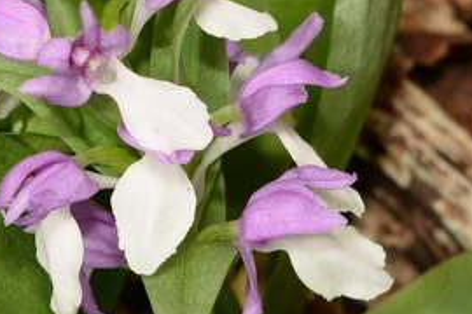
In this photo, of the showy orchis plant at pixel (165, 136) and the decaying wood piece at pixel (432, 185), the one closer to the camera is the showy orchis plant.
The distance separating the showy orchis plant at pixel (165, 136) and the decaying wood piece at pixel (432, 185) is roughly 18.2cm.
